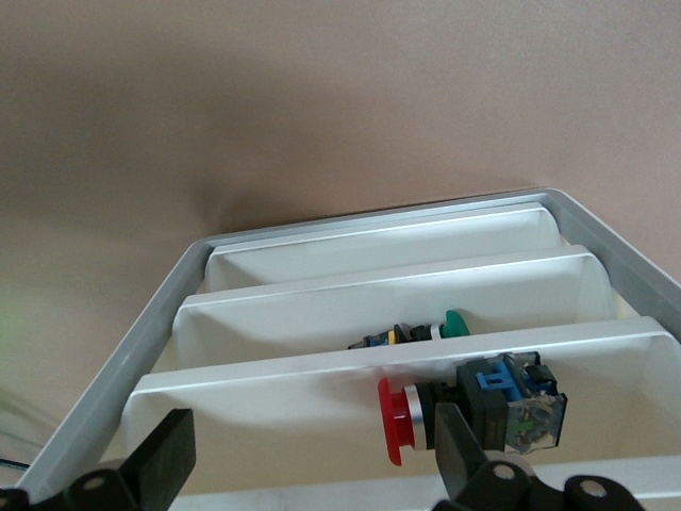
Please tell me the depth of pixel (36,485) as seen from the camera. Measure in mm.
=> 160
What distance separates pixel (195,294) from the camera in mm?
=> 294
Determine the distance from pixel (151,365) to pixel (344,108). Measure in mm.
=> 203
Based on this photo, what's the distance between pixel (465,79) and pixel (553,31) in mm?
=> 58
